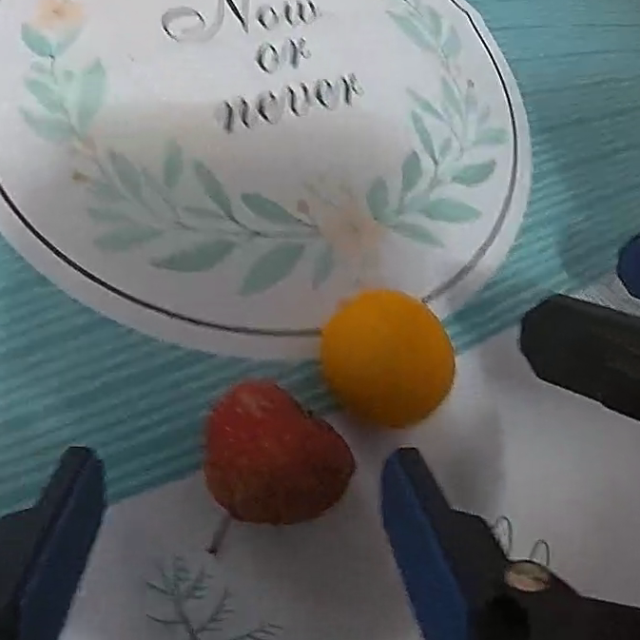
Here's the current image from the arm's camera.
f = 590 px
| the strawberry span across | 3.5 centimetres. |
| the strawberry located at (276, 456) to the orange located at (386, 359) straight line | 3.4 centimetres. |
